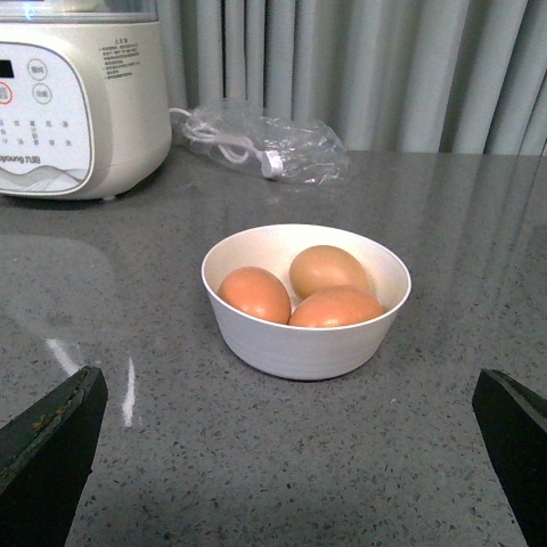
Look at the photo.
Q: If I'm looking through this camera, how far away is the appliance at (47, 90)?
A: The appliance at (47, 90) sits about 0.39 meters away.
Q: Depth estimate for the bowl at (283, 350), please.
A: 0.23 meters, roughly.
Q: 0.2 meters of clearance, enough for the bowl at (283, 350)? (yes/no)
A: yes
